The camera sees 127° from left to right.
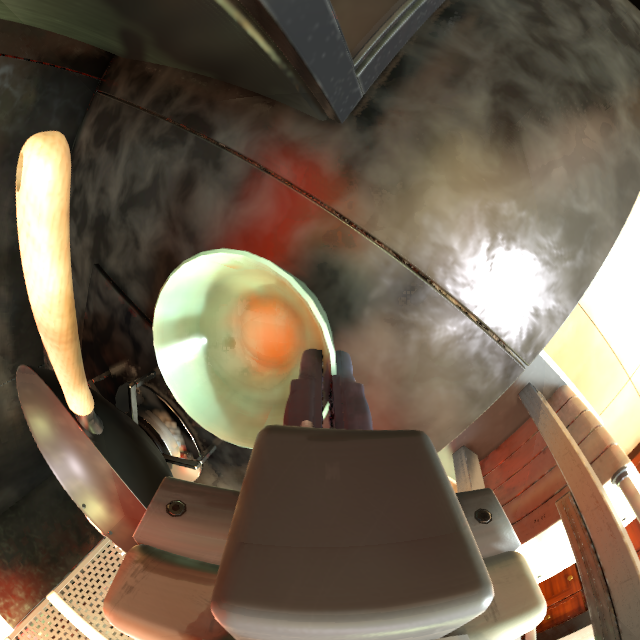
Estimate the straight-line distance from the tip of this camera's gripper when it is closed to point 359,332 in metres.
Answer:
0.07

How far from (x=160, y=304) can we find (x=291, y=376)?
99 mm

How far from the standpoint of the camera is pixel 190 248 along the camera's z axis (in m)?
0.25

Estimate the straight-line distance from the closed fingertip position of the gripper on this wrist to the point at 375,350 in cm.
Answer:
7.6

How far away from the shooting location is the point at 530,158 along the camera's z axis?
0.507 ft

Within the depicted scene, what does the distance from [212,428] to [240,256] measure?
0.11m

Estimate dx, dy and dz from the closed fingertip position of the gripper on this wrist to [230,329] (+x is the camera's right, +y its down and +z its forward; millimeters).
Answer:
(-69, -18, 38)

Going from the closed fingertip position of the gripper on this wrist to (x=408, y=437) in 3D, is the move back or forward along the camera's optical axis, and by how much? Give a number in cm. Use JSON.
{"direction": "back", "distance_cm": 12.1}

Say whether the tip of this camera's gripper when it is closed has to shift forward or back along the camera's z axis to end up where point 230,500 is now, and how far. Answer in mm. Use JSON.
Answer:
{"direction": "back", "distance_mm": 115}

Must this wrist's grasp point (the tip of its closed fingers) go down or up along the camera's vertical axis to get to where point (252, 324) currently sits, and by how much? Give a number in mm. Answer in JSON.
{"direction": "up", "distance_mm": 22}

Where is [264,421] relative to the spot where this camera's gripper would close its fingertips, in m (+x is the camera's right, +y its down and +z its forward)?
(-0.039, 0.042, 0.012)

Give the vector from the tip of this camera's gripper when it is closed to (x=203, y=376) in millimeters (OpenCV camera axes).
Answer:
(-86, 15, 24)

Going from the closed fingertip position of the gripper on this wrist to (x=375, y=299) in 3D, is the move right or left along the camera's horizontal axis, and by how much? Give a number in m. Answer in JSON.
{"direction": "right", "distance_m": 0.040}

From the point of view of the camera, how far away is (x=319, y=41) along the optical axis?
8.5 cm

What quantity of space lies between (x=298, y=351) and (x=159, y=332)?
95 millimetres

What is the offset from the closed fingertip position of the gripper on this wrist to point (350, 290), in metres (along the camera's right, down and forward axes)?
(0.021, -0.048, 0.056)

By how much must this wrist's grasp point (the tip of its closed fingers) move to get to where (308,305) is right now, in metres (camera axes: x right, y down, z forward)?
(-0.008, -0.031, -0.037)

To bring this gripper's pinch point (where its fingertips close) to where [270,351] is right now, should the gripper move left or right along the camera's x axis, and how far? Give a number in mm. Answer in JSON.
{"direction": "left", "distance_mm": 39}

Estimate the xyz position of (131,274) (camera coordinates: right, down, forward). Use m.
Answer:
(-0.219, -0.053, 0.284)

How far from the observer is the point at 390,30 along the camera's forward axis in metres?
0.12
